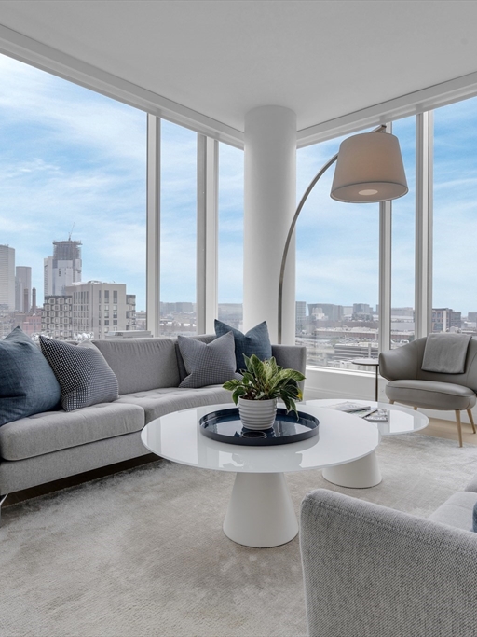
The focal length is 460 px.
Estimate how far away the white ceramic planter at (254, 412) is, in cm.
204.9
